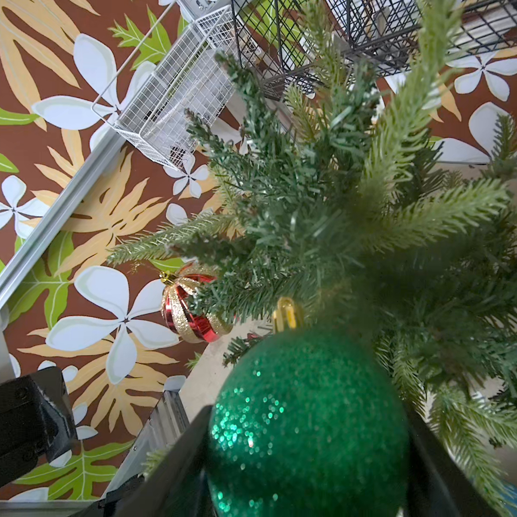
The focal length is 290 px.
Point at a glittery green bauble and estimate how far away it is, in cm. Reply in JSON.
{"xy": [308, 451], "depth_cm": 6.5}
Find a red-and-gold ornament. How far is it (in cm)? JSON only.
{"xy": [196, 329], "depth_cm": 25.8}
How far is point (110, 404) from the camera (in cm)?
69.1
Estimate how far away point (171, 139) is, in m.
0.478
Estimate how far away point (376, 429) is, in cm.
6.9
